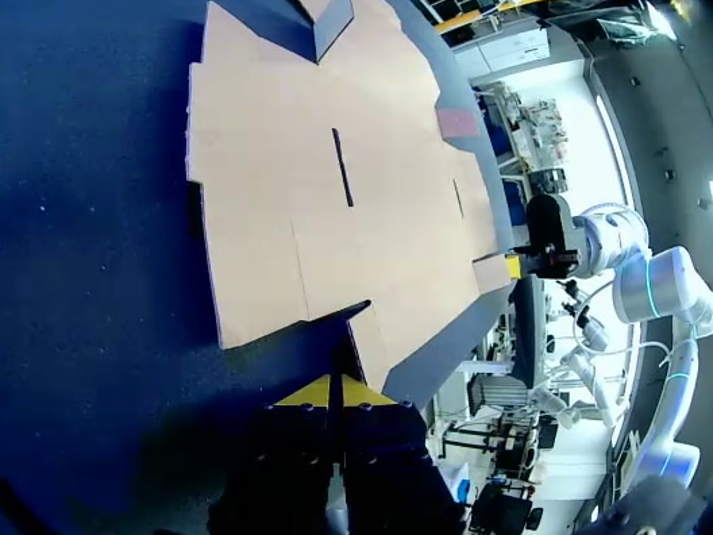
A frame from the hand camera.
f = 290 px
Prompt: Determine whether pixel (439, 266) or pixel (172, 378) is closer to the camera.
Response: Pixel (172, 378).

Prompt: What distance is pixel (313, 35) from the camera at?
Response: 136 mm.

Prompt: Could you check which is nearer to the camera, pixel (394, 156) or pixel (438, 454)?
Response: Pixel (394, 156).

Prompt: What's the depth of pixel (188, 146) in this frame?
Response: 63 mm.

